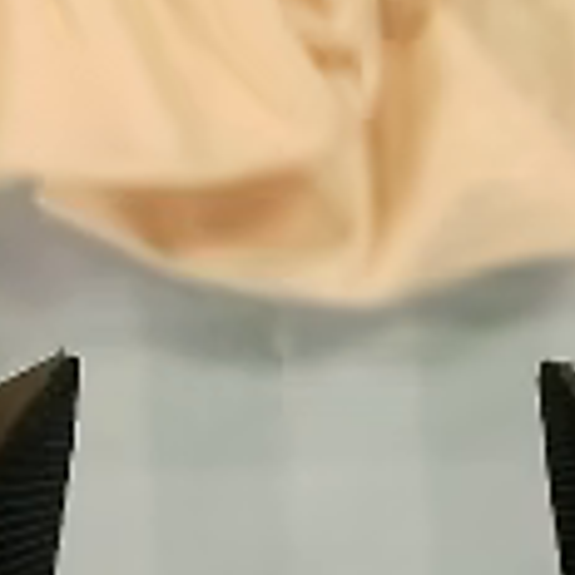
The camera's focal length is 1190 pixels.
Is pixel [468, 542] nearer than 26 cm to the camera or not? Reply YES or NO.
NO.
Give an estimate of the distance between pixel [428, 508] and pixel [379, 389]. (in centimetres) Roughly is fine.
4 cm.
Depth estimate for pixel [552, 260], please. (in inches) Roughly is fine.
13 in.
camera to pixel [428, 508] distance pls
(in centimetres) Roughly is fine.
35 cm.
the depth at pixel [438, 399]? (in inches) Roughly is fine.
13 in.
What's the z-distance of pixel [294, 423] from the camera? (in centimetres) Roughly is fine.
34 cm.
